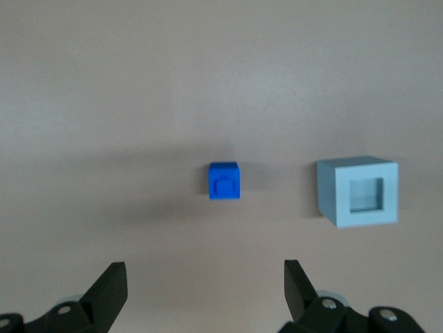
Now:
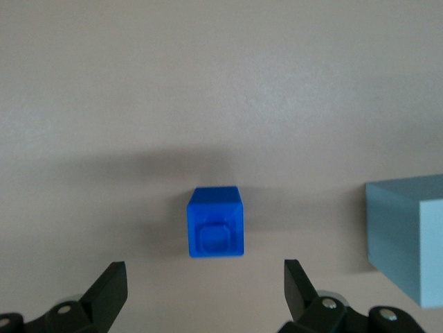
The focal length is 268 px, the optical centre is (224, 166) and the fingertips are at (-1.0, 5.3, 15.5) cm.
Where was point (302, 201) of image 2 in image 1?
[277, 171]
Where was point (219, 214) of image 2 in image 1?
[226, 174]
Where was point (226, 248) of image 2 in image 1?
[230, 193]
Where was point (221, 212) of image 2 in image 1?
[228, 173]
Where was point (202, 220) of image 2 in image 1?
[216, 177]
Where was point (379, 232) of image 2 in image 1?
[322, 190]
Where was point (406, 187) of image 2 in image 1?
[337, 163]
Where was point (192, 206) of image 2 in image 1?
[211, 170]
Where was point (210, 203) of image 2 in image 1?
[221, 168]
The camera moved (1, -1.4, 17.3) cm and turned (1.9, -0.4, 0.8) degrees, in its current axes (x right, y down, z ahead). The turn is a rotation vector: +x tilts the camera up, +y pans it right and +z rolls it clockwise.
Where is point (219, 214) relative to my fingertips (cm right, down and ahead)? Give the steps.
Same point in image 1: (226, 174)
Lens distortion: small
Without the rotation = (226, 174) rotated by (-1.9, 0.4, -0.8) degrees = (228, 183)
Disparity in y = 183 - 214 = -31 px
Pixels from centre = 183 - 166 = 17 px
Depth = (focal length * move down - pixels from centre * move ahead) / disparity = (268 * (-1.4) - 17 * 17.3) / (-31) = (-375.2 - 294.1) / (-31) = -669.3 / (-31) = 21.6 cm
Right of the camera = (x - centre x) * depth / focal length = (219 - 224) * 21.6 / 268 = -0.4 cm
Down from the camera = (y - centre y) * depth / focal length = (214 - 166) * 21.6 / 268 = 3.9 cm
Offset = (right, down, depth) - fingertips = (-0.4, 3.9, 21.6) - (-1.0, 5.3, 15.5) = (0.6, -1.4, 6.1) cm
Would the fingertips close on that exact spot? no
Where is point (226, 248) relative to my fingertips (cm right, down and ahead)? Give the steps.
Same point in image 1: (230, 193)
Lens distortion: small
Without the rotation = (230, 193) rotated by (-1.9, 0.4, -0.8) degrees = (232, 202)
Disparity in y = 202 - 248 = -46 px
Pixels from centre = 202 - 166 = 36 px
Depth = (focal length * move down - pixels from centre * move ahead) / disparity = (268 * (-1.4) - 36 * 17.3) / (-46) = (-375.2 - 622.8) / (-46) = -998 / (-46) = 21.7 cm
Right of the camera = (x - centre x) * depth / focal length = (226 - 224) * 21.7 / 268 = 0.2 cm
Down from the camera = (y - centre y) * depth / focal length = (248 - 166) * 21.7 / 268 = 6.6 cm
Offset = (right, down, depth) - fingertips = (0.2, 6.6, 21.7) - (-1.0, 5.3, 15.5) = (1.2, 1.3, 6.2) cm
Would the fingertips close on that exact spot? no
